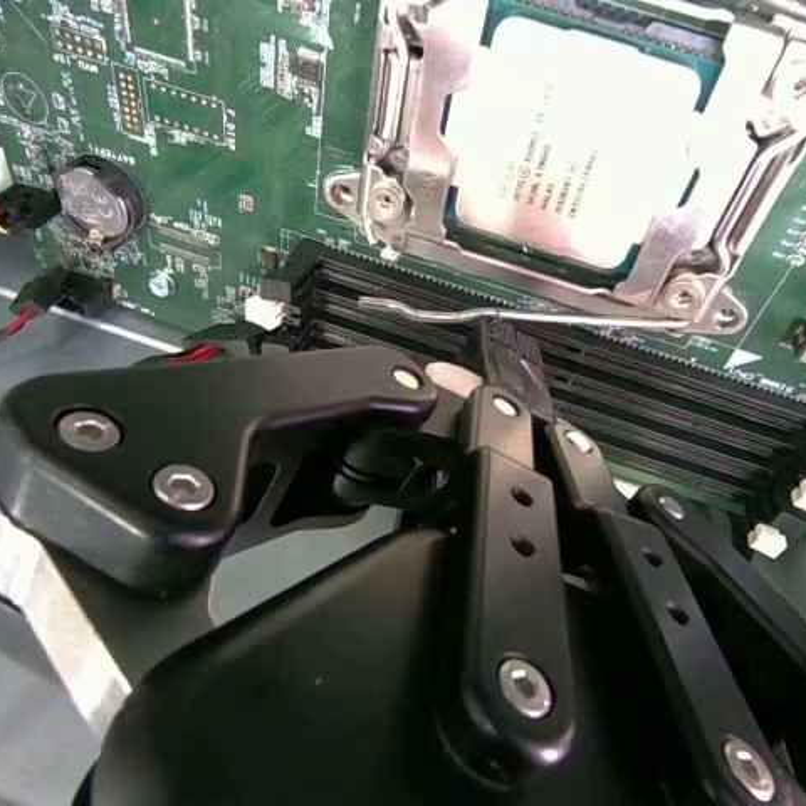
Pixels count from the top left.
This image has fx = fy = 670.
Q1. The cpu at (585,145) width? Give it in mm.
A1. Approximately 47mm.

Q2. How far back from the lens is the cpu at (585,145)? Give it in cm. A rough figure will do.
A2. Approximately 13cm.

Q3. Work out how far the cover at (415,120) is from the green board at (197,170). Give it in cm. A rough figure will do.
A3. Approximately 6cm.

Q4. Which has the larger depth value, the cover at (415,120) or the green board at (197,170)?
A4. The green board.

